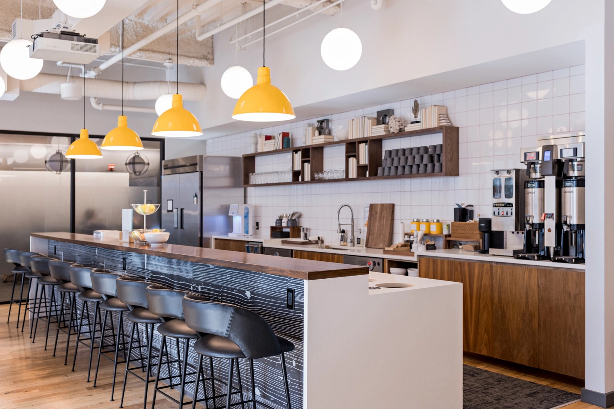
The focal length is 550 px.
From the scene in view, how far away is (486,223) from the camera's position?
15.1 feet

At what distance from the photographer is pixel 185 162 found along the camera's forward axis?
26.9 feet

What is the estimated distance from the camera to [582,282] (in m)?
3.78

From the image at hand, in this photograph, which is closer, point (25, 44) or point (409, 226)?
point (25, 44)

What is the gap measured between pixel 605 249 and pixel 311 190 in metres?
3.96

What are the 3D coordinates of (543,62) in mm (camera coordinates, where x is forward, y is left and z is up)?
(4352, -1870, 1120)

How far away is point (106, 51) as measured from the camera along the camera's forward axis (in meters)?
5.52

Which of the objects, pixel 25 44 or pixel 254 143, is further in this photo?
pixel 254 143

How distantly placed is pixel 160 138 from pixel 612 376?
7.43m

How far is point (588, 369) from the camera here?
12.1 feet

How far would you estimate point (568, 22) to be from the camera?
3881mm

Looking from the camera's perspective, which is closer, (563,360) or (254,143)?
(563,360)

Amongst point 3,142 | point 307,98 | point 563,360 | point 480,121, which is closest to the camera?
point 563,360

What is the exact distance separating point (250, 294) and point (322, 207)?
3700 millimetres

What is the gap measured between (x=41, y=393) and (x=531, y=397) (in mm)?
3411

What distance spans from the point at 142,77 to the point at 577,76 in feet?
21.6

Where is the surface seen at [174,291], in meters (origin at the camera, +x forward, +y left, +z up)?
(3.09, 0.74, -0.49)

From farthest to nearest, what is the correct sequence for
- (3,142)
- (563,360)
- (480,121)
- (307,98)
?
(3,142) → (307,98) → (480,121) → (563,360)

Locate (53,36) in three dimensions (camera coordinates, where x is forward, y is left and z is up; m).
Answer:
(4.23, 1.95, 1.29)

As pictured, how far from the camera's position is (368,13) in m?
5.33

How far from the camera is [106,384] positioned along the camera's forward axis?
13.5 ft

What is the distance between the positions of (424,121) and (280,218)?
2765 mm

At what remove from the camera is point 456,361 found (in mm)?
3223
